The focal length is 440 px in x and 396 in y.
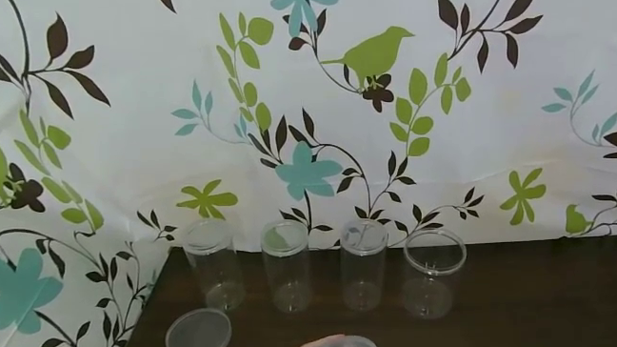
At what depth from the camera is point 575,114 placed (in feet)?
1.980

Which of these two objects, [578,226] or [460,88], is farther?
[578,226]

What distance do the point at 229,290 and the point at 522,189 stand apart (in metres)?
0.553

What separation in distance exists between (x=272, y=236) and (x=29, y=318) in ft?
1.244

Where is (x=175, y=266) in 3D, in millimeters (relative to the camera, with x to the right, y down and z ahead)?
(-249, 195, 868)

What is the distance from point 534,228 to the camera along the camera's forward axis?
789 millimetres

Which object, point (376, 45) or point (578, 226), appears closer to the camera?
point (376, 45)

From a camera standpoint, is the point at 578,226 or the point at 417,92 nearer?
the point at 417,92

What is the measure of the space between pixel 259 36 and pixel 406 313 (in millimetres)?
569

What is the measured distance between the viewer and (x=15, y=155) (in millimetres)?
468

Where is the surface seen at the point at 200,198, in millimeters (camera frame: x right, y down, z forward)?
(-184, 48, 781)

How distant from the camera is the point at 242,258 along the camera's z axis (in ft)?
2.594

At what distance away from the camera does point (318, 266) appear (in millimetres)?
759

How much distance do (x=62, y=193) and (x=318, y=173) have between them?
1.092ft

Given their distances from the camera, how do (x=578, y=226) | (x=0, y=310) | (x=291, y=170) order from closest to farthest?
(x=0, y=310) < (x=291, y=170) < (x=578, y=226)

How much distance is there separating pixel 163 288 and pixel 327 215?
0.334 meters

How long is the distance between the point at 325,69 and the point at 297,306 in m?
0.477

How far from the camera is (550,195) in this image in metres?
0.758

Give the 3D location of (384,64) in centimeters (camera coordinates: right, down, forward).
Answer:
(9.6, -15.2, 53.9)

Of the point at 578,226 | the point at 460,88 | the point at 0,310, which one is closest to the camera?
the point at 0,310

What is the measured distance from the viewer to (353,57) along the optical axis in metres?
0.540

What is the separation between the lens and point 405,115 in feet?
1.946

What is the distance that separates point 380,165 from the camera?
2.183 ft
